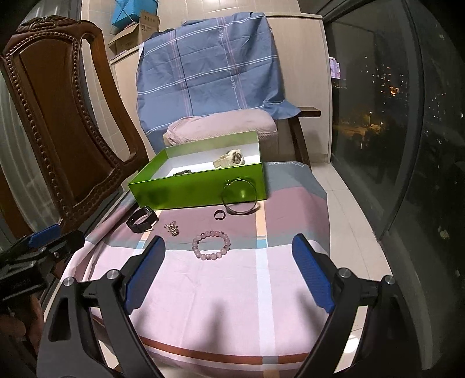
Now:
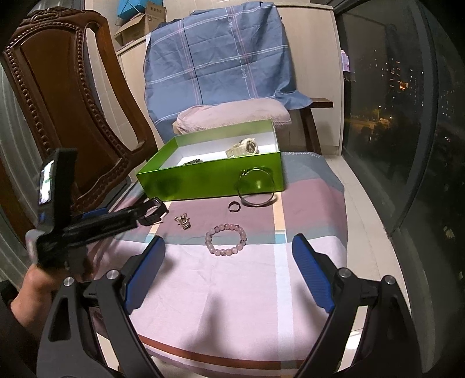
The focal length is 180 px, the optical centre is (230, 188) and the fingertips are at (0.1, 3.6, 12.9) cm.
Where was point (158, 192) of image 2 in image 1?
[149, 202]
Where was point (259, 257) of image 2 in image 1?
[242, 261]
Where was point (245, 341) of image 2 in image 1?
[230, 337]
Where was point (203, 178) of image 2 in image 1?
[191, 188]
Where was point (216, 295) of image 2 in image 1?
[202, 296]
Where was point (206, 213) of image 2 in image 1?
[193, 221]
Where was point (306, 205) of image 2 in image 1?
[287, 212]
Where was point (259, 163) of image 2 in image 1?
[243, 173]
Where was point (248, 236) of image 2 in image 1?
[231, 241]
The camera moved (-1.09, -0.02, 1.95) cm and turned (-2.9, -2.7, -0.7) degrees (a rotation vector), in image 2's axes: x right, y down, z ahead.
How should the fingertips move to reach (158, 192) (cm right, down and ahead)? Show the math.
Same point in image 1: (149, 202)
Lens distortion: small
Corrected for the turn = (149, 202) rotated by (2.9, 2.7, 0.7) degrees = (159, 192)
Disparity in x = 159 − 158 = 1 px, too small to triangulate
Estimated depth ≈ 33.6 cm
Right of the camera ≈ -14.1 cm
Down from the camera ≈ 0.8 cm
From the fingertips = (right, down, depth) − fingertips = (-14.1, 0.8, 33.6) − (0.1, 3.6, 12.9) = (-14.2, -2.8, 20.7) cm
Is that point where the fingertips would close? no
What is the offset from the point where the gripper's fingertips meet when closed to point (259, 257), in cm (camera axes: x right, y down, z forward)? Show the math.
Same point in image 1: (242, 261)
Lens distortion: too large to triangulate
Estimated depth ≈ 20.4 cm
Right of the camera ≈ 3.6 cm
Down from the camera ≈ 8.3 cm
From the fingertips = (right, down, depth) − fingertips = (3.6, 8.3, 20.4) − (0.1, 3.6, 12.9) = (3.5, 4.7, 7.5) cm
Is that point where the fingertips would close? no
